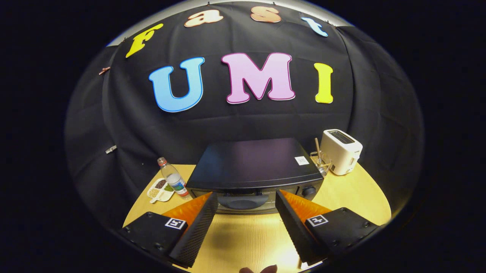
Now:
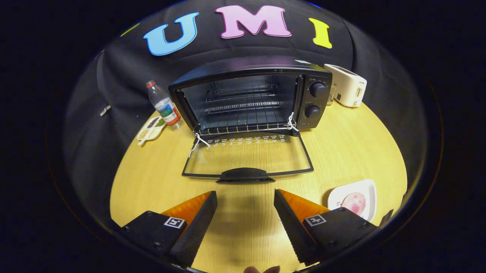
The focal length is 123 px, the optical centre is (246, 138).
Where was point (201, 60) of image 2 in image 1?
[206, 127]
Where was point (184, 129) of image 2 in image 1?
hidden
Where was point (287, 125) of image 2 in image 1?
hidden
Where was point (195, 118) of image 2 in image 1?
hidden
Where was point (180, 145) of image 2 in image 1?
hidden
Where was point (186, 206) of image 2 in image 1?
on the gripper
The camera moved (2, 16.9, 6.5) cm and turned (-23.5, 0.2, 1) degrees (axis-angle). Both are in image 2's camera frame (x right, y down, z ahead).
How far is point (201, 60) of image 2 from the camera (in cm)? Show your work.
In image 1: (206, 127)
Lens distortion: too large to triangulate
Depth ≈ 49.4 cm
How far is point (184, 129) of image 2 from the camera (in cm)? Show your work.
In image 1: hidden, so can't triangulate
Depth ≈ 39.9 cm
